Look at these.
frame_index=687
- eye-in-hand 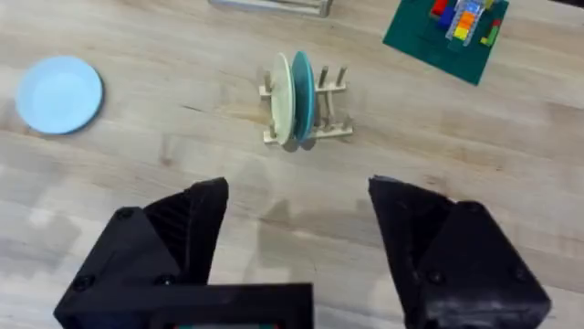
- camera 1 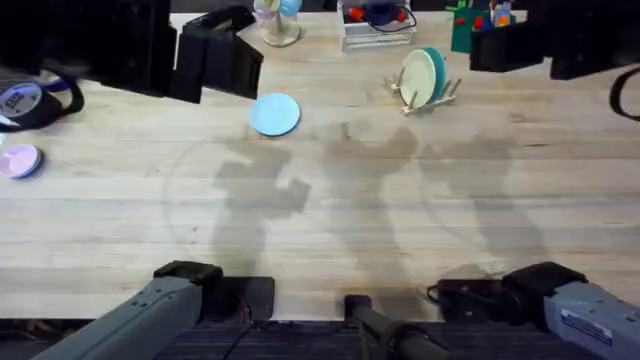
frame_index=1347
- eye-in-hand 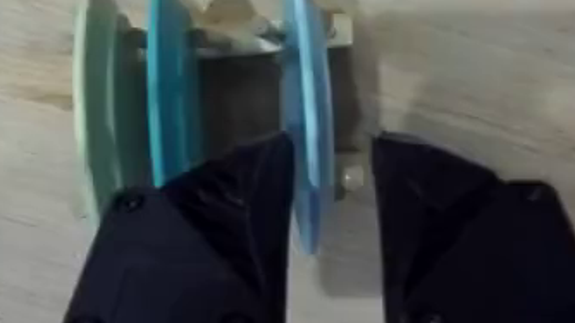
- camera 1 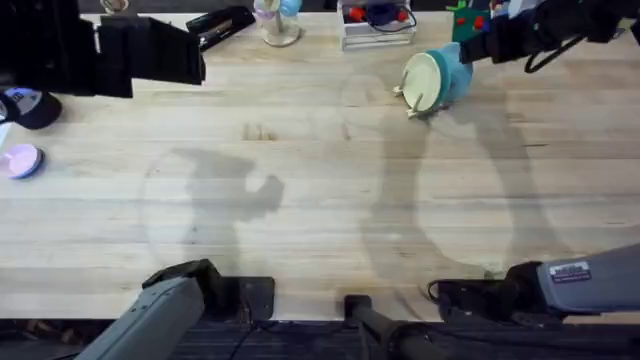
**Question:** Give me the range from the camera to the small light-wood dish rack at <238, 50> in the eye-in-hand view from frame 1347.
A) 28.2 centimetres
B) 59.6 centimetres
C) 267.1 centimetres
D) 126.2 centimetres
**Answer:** A

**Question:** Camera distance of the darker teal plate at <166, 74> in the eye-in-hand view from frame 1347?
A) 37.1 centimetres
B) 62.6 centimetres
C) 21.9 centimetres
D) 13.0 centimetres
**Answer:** C

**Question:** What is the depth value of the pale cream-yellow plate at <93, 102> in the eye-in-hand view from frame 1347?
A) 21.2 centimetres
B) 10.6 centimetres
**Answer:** A

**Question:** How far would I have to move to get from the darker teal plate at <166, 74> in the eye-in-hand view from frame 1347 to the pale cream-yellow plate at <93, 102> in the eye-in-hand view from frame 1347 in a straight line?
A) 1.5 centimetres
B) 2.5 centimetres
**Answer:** B

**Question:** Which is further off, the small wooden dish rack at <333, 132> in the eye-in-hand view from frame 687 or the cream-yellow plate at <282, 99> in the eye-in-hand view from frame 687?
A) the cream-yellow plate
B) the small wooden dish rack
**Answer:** B

